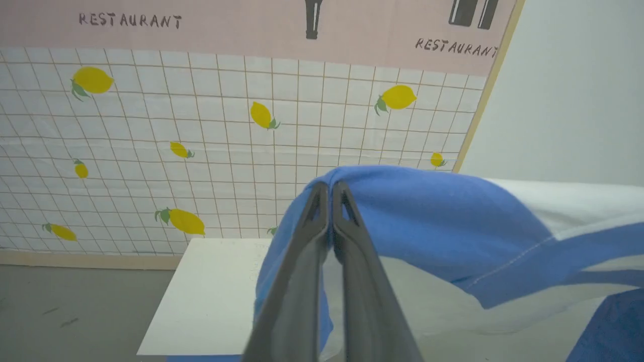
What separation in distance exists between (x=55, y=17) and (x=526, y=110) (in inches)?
44.12

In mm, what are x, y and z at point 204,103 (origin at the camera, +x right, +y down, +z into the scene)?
(-223, -134, 479)

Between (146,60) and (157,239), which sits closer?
(146,60)

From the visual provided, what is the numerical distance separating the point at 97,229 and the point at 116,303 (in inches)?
7.94

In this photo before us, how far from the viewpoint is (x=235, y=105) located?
0.486 metres

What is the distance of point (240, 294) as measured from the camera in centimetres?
54.2

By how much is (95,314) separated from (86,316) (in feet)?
0.066

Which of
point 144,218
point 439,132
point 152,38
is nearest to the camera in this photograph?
point 152,38

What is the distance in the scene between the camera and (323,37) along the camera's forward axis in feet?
1.430

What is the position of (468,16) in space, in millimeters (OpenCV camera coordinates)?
(268, -281, 434)

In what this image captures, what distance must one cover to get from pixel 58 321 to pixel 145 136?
0.530 meters

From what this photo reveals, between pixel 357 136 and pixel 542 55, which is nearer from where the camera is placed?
pixel 357 136

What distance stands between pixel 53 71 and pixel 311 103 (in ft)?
1.556

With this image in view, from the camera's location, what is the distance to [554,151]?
81.4 centimetres

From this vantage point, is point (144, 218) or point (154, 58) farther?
point (144, 218)

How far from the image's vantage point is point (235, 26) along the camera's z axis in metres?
0.417

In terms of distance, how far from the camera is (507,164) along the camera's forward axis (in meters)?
0.824

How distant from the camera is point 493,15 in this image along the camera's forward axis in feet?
1.425

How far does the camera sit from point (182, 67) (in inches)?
17.44

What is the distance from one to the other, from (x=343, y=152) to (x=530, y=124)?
643 millimetres

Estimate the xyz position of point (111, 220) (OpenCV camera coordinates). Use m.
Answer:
(-0.526, 0.123, 0.613)

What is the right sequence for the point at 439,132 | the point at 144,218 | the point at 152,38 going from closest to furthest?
the point at 152,38, the point at 439,132, the point at 144,218

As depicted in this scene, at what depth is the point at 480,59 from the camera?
47.2 centimetres
